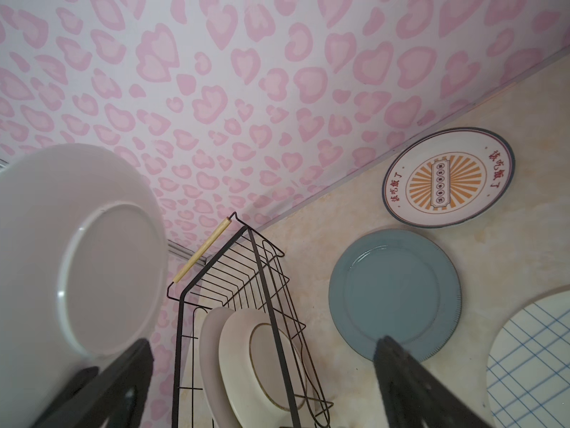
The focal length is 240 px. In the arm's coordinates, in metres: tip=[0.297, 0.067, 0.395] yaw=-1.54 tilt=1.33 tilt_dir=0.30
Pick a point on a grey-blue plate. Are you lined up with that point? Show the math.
Grey-blue plate: pixel (394, 284)
Spot straight below the gripper: (493, 417)
Gap right in the image ≈ -0.047 m
Gap up in the image ≈ 0.181 m
Image right, in the arm's axes = (cos(yaw), sin(yaw)) = (cos(-1.54), sin(-1.54)) = (0.031, -1.000)
Image up, in the arm's axes = (-sin(yaw), cos(yaw)) = (1.000, 0.031)
Move = gap right × image right + gap up × image up = -0.047 × (0.031, -1.000) + 0.181 × (1.000, 0.031) = (0.180, 0.053) m
Target = tip + move = (0.297, 0.067) + (0.180, 0.053) = (0.477, 0.120) m
Length of the move = √(0.180² + 0.053²) = 0.188 m
Lined up (within 0.02 m)? 0.188 ≥ 0.02, so no
